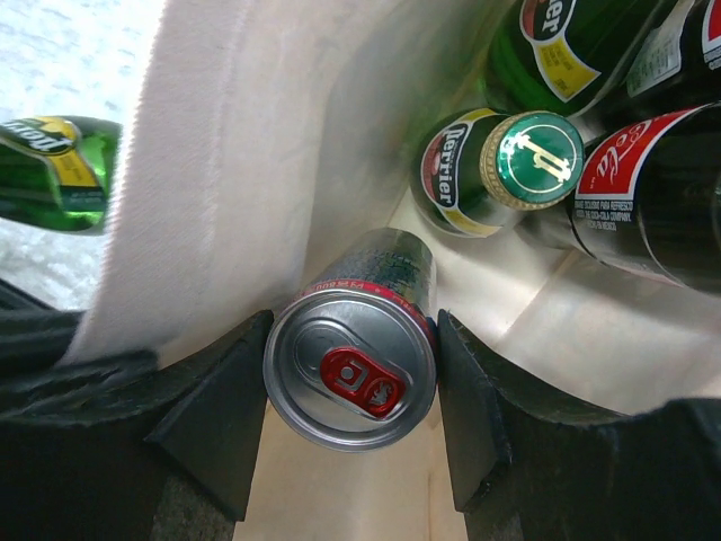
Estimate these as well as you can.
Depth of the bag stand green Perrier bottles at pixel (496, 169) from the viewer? 12.6 centimeters.
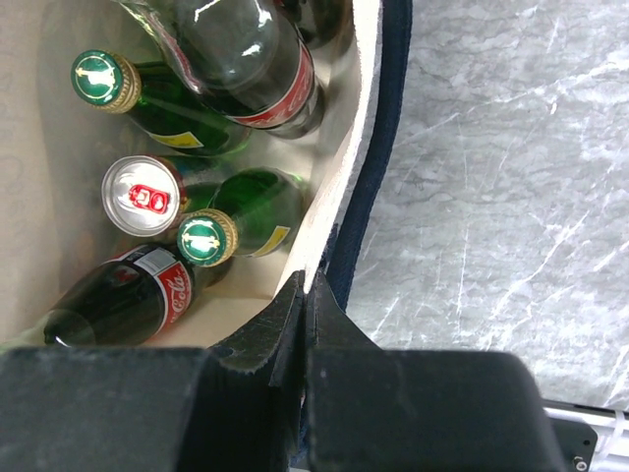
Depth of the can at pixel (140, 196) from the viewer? 24.2 centimeters.
